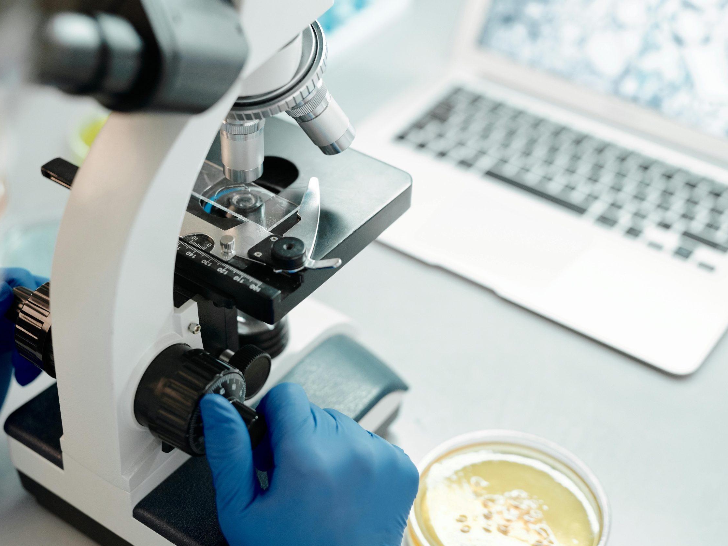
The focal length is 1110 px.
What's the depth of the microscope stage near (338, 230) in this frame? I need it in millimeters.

About 542 millimeters

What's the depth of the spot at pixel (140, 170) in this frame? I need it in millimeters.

About 444 millimeters

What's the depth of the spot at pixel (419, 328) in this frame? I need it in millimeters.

About 723 millimeters

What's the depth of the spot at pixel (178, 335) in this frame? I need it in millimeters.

About 512 millimeters

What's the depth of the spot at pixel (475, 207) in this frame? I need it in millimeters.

About 805 millimeters

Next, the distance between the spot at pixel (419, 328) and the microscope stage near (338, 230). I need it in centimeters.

About 19.8 centimeters

